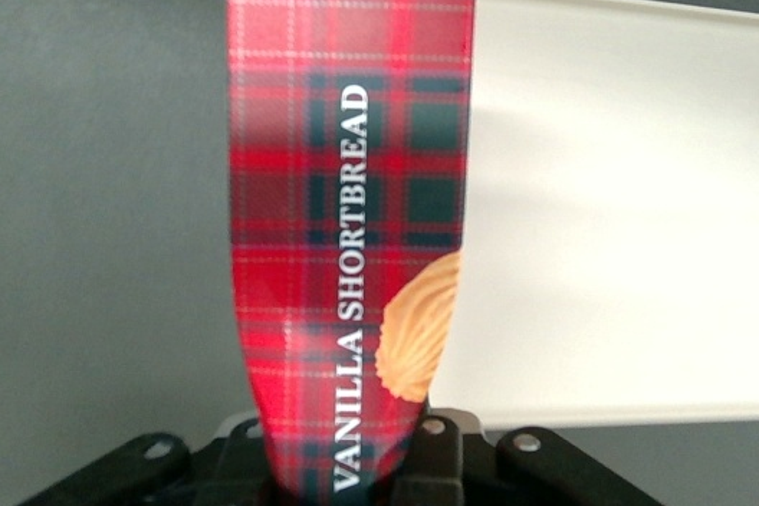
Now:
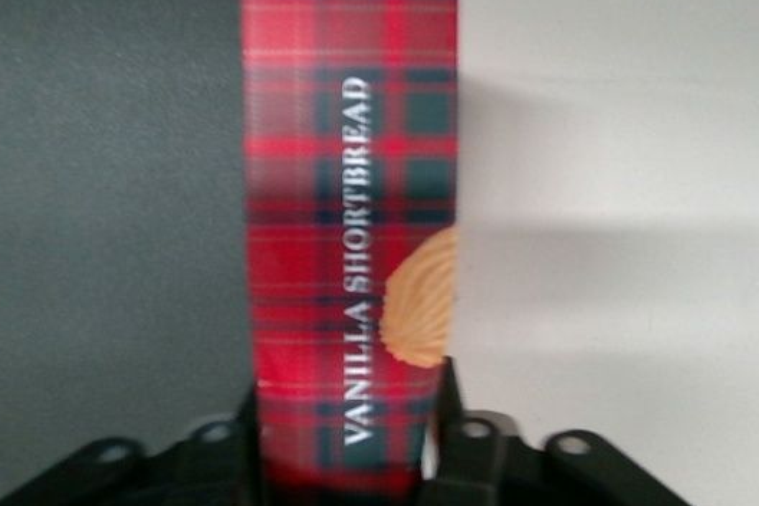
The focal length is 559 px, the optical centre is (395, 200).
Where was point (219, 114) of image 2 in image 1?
hidden
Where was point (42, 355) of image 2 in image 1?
[137, 224]
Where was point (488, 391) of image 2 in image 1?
hidden
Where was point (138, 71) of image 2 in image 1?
[214, 40]
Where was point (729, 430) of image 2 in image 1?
[575, 308]
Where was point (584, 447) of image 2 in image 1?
on the gripper
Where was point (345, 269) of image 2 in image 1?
moved
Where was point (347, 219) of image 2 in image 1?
moved
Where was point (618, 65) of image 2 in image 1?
[531, 67]
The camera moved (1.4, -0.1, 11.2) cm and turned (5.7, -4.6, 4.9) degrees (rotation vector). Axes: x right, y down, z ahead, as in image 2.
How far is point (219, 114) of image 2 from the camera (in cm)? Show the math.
Match in image 1: hidden, so can't triangulate
Depth ≈ 20.4 cm
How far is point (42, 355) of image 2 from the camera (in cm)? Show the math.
Match in image 1: (137, 224)
Lens distortion: small
Corrected for the turn = (137, 224) rotated by (-5.7, 4.6, -4.9) degrees = (192, 298)
Parallax in x = 192 − 42 = 150 px
Pixels from centre = 192 − 395 = -203 px
Depth = (focal length × move right − pixels from centre × move ahead) / parallax = (559 × 1.4 − (-203) × 11.2) / 150 = (782.6 − (-2273.6)) / 150 = 3056.2 / 150 = 20.4 cm
